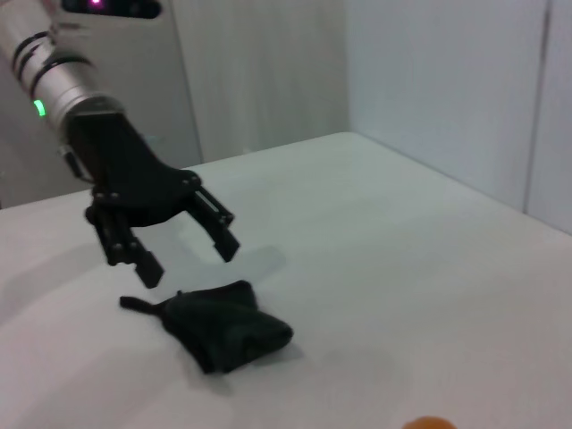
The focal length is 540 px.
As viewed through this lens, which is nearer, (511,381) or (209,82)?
(511,381)

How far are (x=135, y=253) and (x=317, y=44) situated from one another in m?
0.800

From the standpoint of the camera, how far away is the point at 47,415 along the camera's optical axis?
41.2 cm

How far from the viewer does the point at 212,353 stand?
0.440 meters

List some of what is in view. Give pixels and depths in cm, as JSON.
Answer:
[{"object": "rag", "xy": [219, 333], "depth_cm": 44.7}]

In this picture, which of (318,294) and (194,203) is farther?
(318,294)

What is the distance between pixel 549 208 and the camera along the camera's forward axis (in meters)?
0.617

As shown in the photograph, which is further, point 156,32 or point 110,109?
point 156,32

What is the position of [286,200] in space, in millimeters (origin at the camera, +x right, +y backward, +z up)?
(-8, -723, 21)

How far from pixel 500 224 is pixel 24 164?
1.792 m

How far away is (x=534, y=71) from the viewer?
0.584 m

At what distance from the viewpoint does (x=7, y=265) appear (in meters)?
0.611

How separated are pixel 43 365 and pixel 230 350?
6.46 inches

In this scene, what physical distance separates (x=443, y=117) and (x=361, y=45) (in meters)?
0.221

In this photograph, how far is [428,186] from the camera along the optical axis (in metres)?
0.737

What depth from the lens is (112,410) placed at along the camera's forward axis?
0.414 metres

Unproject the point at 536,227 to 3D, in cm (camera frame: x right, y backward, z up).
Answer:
(27.7, -61.8, -1.3)

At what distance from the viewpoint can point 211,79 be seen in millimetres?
1834
